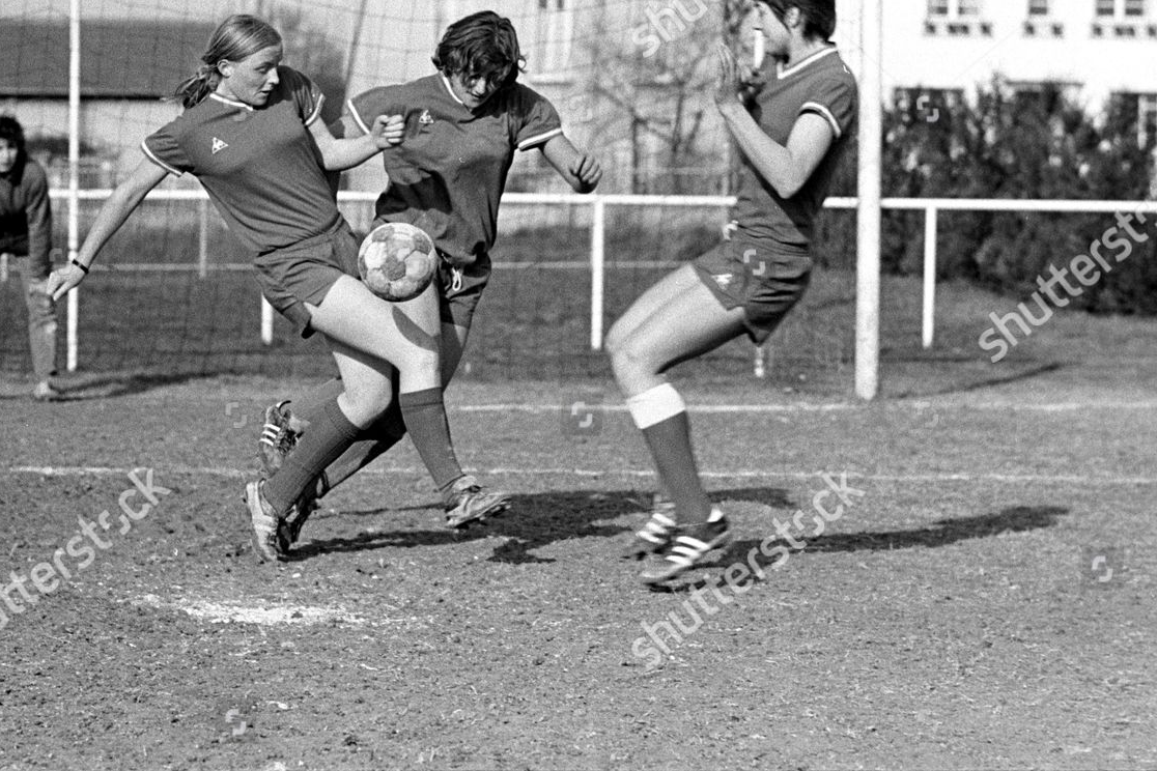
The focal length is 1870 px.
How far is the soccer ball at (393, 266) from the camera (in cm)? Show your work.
Opposite edges: (358, 260), (438, 260)
Real span ≈ 26.5 cm
Apparent span = 438 - 358 = 80 px
Distance = focal length · real span / apparent span = 1870 · 26.5 / 80 = 619.4 cm
